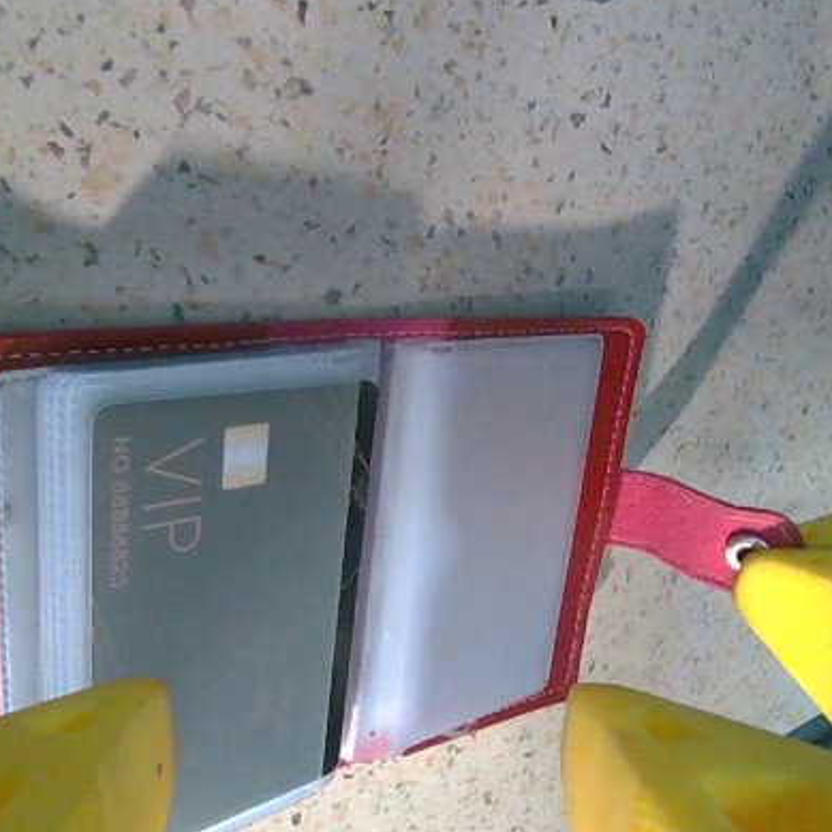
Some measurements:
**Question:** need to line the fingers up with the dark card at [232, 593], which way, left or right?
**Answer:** Left.

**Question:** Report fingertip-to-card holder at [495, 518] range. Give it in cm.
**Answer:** 9.9 cm.

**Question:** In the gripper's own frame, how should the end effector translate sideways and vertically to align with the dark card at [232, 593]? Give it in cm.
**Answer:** Left: 2.4 cm, down: 2.0 cm.

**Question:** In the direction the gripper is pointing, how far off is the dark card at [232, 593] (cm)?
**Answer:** 4.8 cm.

